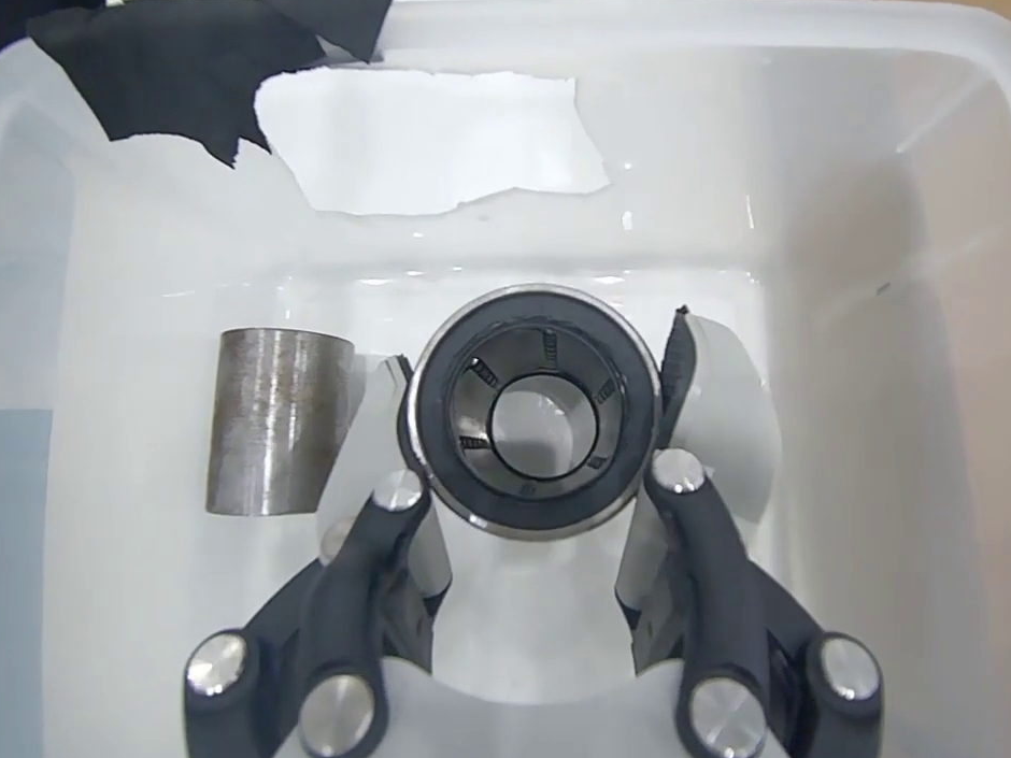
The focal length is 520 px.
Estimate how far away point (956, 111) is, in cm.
9.0
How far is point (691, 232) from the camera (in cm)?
15.6
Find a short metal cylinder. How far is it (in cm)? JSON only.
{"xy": [279, 424], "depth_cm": 13.7}
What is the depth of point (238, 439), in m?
0.135
